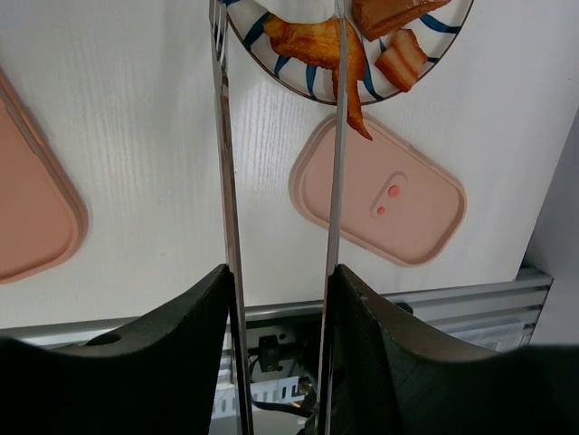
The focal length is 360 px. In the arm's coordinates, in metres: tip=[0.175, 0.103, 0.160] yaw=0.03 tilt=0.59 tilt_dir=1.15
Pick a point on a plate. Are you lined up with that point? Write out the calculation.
Plate: pixel (437, 29)
Going straight down, the gripper lands at: (229, 183)
Offset right in the image ≈ 0.166 m
Offset up in the image ≈ 0.119 m
Image right, in the arm's axes = (cos(yaw), sin(yaw)) = (cos(0.03), sin(0.03)) = (1.000, 0.030)
Image up, in the arm's axes = (-sin(yaw), cos(yaw)) = (-0.030, 1.000)
Move = offset right × image right + offset up × image up = 0.166 × (1.000, 0.030) + 0.119 × (-0.030, 1.000) = (0.162, 0.124) m
Target = tip + move = (0.175, 0.103) + (0.162, 0.124) = (0.337, 0.227) m
Length of the move = √(0.162² + 0.124²) = 0.204 m
Lined up (within 0.02 m)? 0.204 ≥ 0.02, so no
